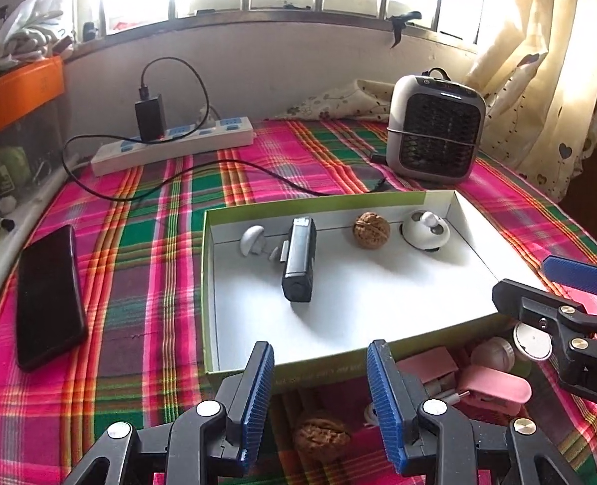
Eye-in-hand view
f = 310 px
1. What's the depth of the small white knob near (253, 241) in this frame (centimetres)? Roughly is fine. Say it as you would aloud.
Twenty-three centimetres.
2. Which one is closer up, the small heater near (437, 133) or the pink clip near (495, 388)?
The pink clip.
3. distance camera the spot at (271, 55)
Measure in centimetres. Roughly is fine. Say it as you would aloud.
Fifty-one centimetres.
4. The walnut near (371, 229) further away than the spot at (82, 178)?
Nope.
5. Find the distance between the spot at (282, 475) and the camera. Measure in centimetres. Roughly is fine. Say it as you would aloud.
Twelve centimetres.
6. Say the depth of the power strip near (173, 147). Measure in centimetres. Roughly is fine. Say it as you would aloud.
Forty-one centimetres.
